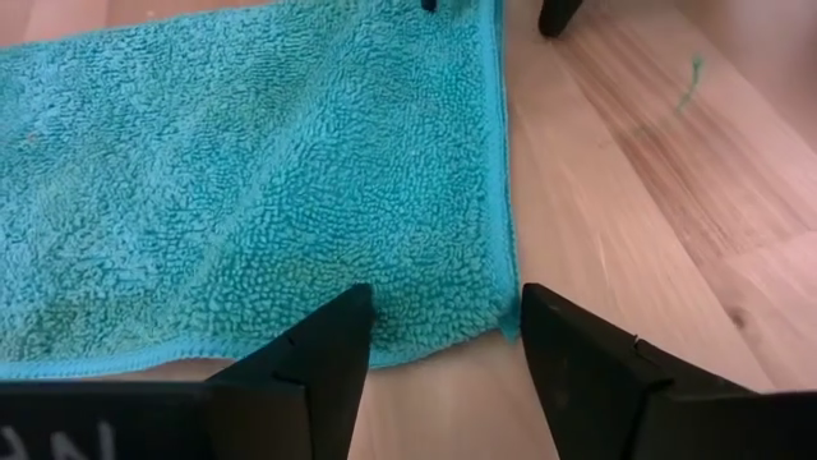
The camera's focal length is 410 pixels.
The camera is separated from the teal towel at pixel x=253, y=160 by 14.7 cm.
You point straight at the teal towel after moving 6.7 cm to the left and 3.0 cm up.
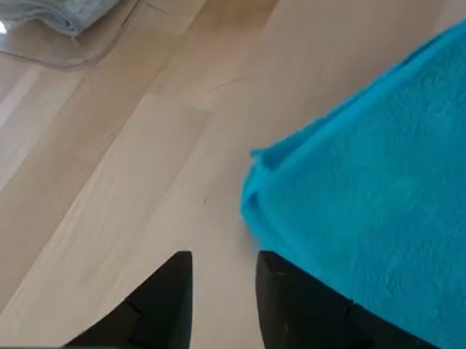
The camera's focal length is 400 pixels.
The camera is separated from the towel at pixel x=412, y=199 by 17.8 cm.
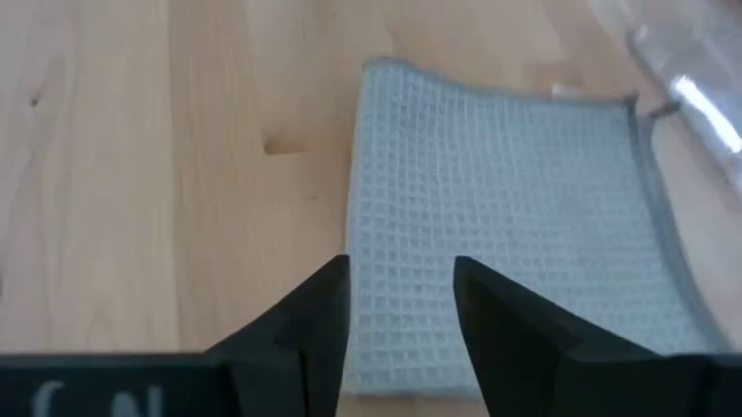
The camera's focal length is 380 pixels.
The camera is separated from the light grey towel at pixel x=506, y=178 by 22.6 cm.
